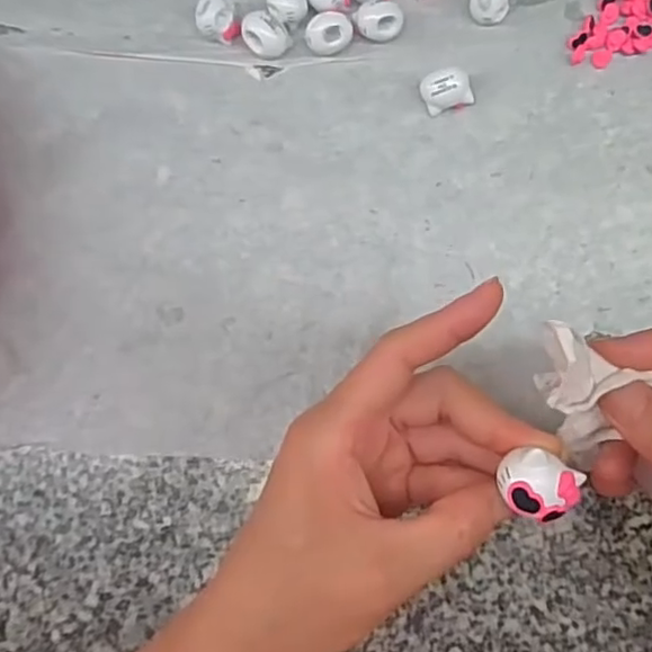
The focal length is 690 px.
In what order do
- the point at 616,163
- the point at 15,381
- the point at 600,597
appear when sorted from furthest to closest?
the point at 15,381 > the point at 616,163 > the point at 600,597

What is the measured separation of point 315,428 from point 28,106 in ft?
0.903

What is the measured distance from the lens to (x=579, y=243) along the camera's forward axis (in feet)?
1.099

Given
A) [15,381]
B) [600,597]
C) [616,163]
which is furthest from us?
[15,381]

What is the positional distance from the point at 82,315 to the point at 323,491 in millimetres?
199

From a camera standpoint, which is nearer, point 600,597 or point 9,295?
point 600,597

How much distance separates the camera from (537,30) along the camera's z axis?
14.02 inches

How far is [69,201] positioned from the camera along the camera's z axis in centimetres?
38.6

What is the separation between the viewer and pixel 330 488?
22.3cm

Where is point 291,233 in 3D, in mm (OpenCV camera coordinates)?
(-15, -50, 363)

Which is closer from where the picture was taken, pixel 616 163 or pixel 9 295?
pixel 616 163

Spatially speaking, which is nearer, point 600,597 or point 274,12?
point 600,597

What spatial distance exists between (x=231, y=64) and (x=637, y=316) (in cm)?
25.9

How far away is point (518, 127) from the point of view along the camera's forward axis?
352 millimetres

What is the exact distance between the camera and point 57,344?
1.219ft

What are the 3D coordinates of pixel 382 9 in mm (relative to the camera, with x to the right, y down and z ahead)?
(32, -173, 359)

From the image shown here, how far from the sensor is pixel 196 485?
0.349m

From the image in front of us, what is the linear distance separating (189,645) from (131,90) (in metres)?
0.283

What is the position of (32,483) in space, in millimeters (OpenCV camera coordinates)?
(-132, 71, 363)

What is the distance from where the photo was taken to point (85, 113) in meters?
0.395

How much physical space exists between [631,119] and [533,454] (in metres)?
0.219

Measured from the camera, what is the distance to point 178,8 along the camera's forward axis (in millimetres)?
406

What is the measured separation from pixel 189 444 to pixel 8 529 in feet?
0.290
